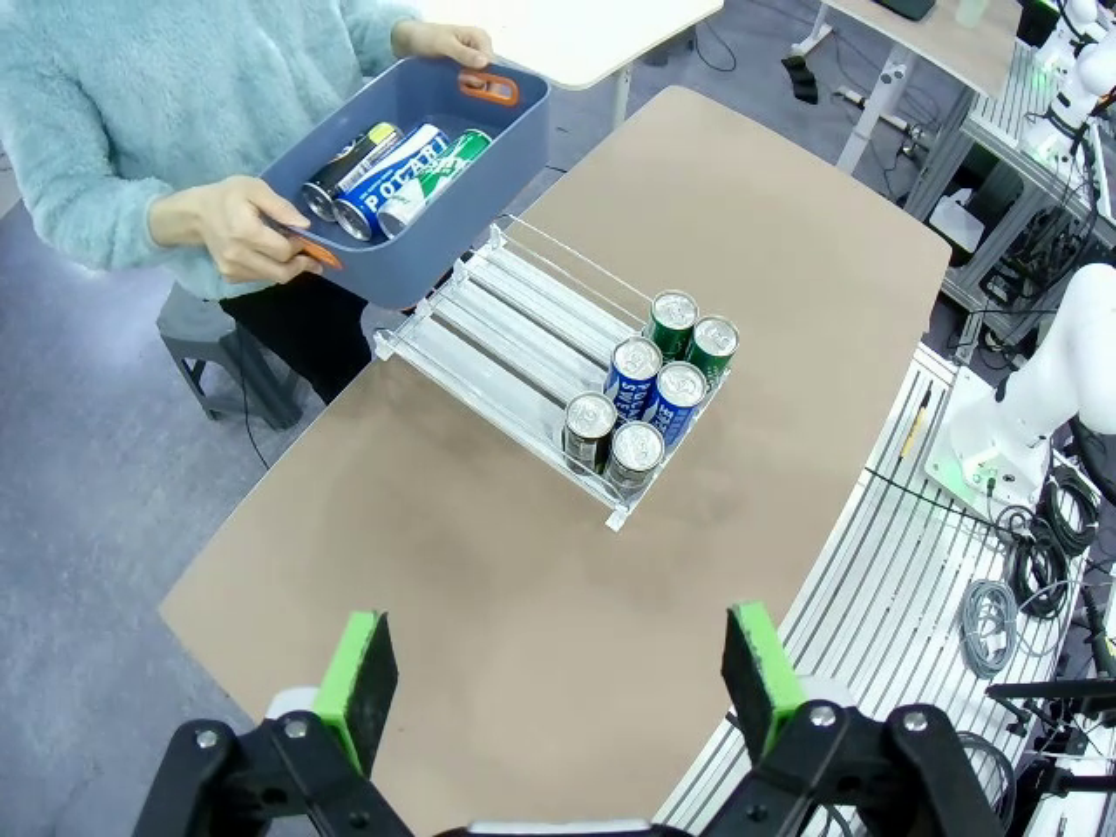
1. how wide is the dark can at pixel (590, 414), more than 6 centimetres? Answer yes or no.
no
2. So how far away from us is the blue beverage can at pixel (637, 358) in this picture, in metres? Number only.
0.634
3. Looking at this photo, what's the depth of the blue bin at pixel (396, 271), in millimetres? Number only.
573
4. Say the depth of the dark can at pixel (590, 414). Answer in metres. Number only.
0.625
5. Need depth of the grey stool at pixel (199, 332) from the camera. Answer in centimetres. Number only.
131.8
